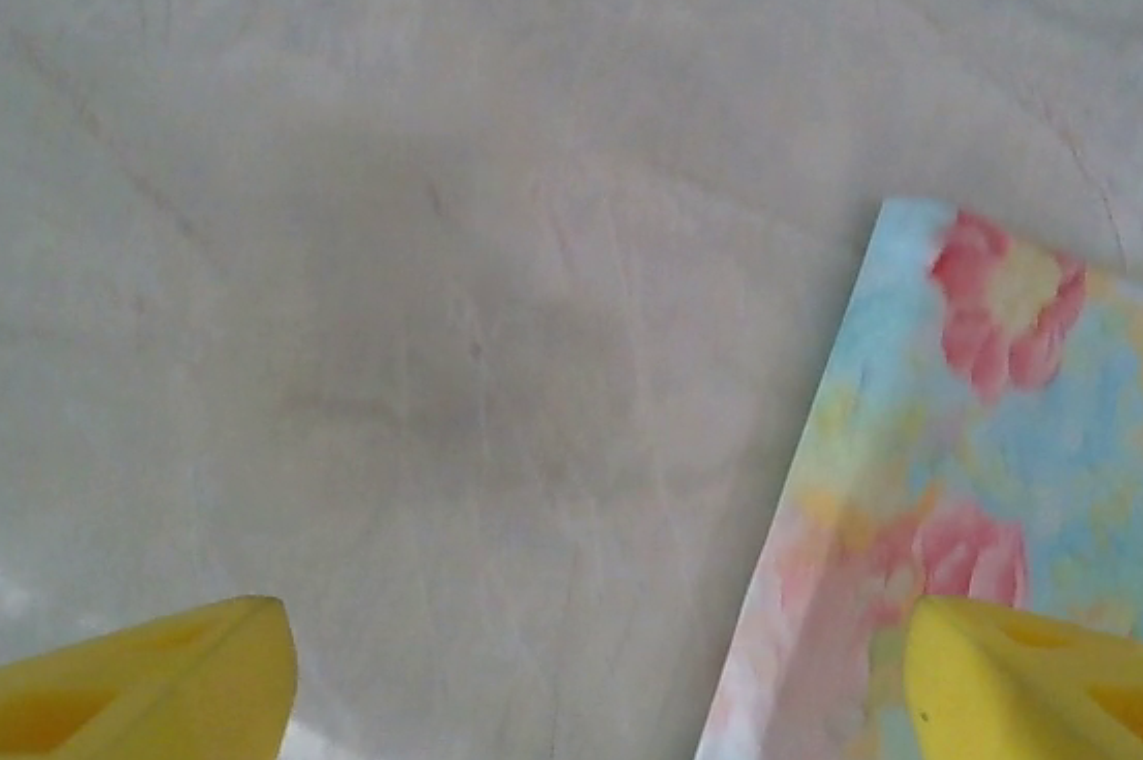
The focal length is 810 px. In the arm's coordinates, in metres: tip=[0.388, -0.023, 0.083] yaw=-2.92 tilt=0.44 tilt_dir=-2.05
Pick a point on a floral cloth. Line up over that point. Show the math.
Floral cloth: pixel (1038, 424)
Where the gripper would land: (500, 482)
Error right in the image: about 0.120 m
Error up in the image: about 0.003 m
Image right, in the arm's axes = (cos(yaw), sin(yaw)) = (cos(-2.92), sin(-2.92)) = (-0.976, -0.220)
Image up, in the arm's axes = (-sin(yaw), cos(yaw)) = (0.220, -0.976)
Move = error right * image right + error up * image up = 0.120 * (-0.976, -0.220) + 0.003 * (0.220, -0.976) = (-0.116, -0.029) m
Target = tip + move = (0.388, -0.023) + (-0.116, -0.029) = (0.272, -0.052) m
Distance to move = sqrt((-0.116)^2 + (-0.029)^2) = 0.120 m
Lined up already (within 0.02 m)? 0.120 >= 0.02, so no
